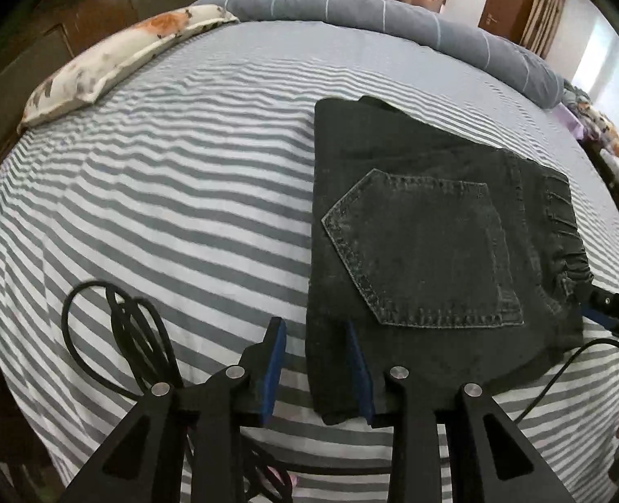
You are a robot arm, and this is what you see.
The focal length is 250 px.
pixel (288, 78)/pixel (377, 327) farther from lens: pixel (288, 78)
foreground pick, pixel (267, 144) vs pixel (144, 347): pixel (144, 347)
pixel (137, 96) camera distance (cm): 24.9
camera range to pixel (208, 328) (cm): 12.3
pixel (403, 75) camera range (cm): 32.2
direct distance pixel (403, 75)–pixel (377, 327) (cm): 41.1
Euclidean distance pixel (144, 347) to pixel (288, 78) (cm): 32.2
